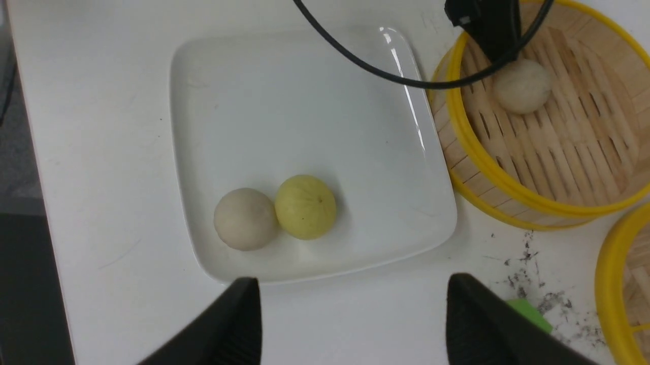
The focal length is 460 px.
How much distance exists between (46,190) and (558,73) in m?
0.499

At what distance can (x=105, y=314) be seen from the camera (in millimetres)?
366

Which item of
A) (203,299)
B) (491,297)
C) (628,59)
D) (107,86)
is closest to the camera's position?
(491,297)

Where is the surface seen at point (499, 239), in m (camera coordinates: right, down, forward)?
(0.158, 0.047, 0.442)

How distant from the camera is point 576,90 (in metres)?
0.478

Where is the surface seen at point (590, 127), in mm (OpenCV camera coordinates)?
(258, -64, 467)

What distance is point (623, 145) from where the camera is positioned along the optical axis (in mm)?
462

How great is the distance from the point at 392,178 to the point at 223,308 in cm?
35.1

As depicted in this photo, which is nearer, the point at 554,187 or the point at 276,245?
the point at 276,245

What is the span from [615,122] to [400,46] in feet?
0.758

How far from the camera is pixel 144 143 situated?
41.4 centimetres

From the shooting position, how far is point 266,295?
0.389 m

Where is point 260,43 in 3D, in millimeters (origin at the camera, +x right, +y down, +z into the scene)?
(-73, -146, 458)

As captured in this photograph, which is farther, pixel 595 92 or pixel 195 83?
pixel 595 92

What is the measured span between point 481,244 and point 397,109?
0.154 metres

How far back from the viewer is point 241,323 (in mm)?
98

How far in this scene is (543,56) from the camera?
19.09 inches

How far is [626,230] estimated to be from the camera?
44.4cm

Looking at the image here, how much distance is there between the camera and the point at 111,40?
440 millimetres

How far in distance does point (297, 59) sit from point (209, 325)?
40.3 centimetres

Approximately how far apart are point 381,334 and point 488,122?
0.741ft

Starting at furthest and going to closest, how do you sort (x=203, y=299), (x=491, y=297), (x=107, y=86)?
(x=107, y=86)
(x=203, y=299)
(x=491, y=297)

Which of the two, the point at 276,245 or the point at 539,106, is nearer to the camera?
the point at 276,245
